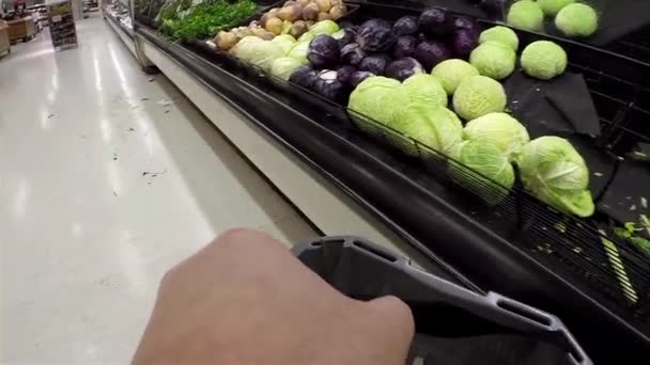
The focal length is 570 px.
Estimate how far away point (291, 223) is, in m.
2.545
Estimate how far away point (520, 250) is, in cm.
119.2
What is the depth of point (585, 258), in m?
1.138
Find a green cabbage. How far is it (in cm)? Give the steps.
Pixel: (556, 175)
Opposite edges: (528, 143), (590, 215)
Span in the image = sqrt((590 - 528)**2 + (215 - 143)**2) = 95 px
Actual span ~ 21.9 cm
Depth = focal length * actual span / span in the image = 570 * 21.9 / 95 = 131.4 cm
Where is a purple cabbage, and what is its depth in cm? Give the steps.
Pixel: (375, 36)
Opposite edges: (356, 36), (395, 36)
Span in the image = 395 - 356 = 39 px
Actual span ~ 14.4 cm
Depth = focal length * actual span / span in the image = 570 * 14.4 / 39 = 210.5 cm
